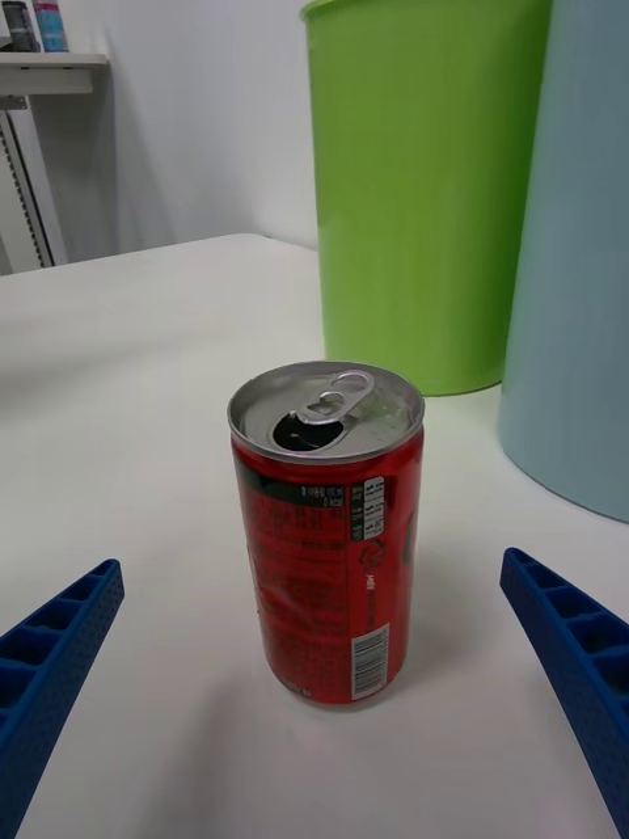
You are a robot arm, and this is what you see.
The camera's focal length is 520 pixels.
**When you look at this picture and think about how far things are from the camera, which would you say is nearer, the green bin or the can at (328,481)?
A) the can
B) the green bin**
A

**Find the true width of the can at (328,481).
A) 1.9 in
B) 6.3 in
C) 3.4 in**
A

**Longest side of the can at (328,481) — how long?
A) 9.3 in
B) 4.3 in
C) 44.8 in
D) 20.4 in**
B

